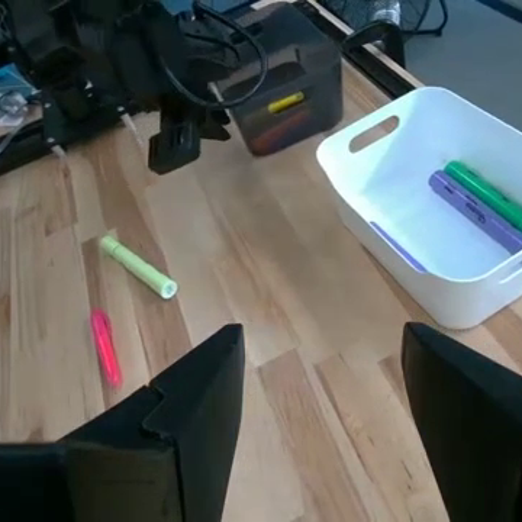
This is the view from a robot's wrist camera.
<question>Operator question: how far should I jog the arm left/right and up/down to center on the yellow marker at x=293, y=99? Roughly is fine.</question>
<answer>left: 0 cm / up: 4 cm</answer>
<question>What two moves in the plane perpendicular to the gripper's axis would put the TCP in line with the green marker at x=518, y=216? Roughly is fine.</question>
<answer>right: 19 cm / down: 5 cm</answer>
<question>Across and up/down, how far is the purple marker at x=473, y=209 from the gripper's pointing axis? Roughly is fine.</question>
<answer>right: 16 cm / down: 5 cm</answer>
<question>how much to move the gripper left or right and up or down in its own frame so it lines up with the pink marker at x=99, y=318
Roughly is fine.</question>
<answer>left: 19 cm / down: 16 cm</answer>
